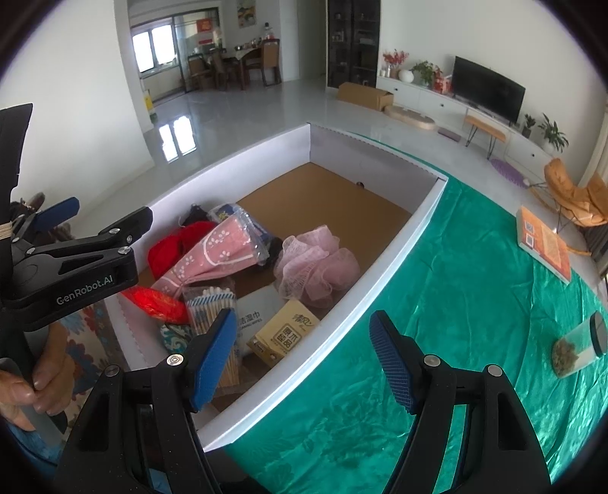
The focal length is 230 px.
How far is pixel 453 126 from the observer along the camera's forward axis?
192.3 centimetres

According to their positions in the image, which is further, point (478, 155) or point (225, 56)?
point (225, 56)

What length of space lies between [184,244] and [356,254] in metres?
0.247

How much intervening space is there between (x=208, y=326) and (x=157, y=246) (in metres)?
0.129

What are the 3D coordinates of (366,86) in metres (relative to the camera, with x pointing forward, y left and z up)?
(2.159, -0.762, 1.927)

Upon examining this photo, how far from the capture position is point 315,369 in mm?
252

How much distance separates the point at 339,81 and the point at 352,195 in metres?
3.126

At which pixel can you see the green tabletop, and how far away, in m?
(456, 304), 0.294 m

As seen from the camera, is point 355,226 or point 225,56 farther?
point 225,56

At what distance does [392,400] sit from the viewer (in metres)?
0.221

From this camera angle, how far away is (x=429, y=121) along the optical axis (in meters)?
1.982

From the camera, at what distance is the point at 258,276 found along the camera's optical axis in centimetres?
32.7

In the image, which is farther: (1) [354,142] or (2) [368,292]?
(1) [354,142]

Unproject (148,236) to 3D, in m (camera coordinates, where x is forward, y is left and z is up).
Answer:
(0.307, 0.236, 0.024)

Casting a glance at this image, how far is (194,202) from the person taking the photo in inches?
13.58

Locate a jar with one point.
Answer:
[581,344]

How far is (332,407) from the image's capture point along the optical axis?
8.76 inches

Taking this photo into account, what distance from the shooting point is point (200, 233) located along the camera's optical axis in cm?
29.0
